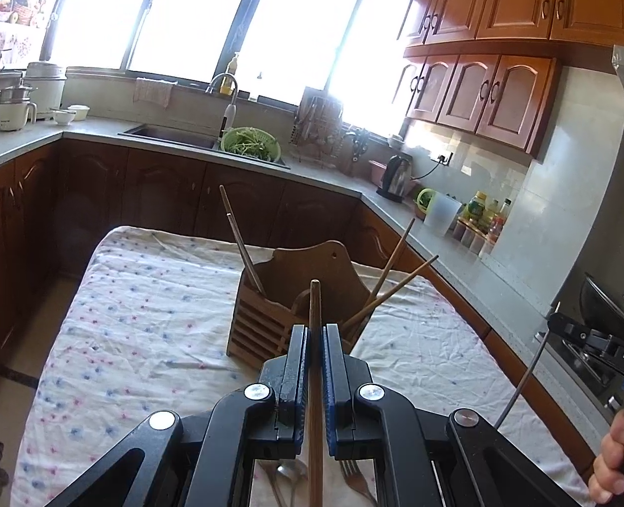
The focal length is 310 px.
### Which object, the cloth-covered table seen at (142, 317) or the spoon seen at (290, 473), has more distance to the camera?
the cloth-covered table

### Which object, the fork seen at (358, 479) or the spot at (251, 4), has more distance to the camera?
the spot at (251, 4)

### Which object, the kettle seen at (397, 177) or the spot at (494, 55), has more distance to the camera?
the kettle seen at (397, 177)

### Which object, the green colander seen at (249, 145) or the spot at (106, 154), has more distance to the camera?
the green colander seen at (249, 145)

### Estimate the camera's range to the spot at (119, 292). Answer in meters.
0.401 m

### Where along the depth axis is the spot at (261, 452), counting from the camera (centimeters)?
6.6 cm

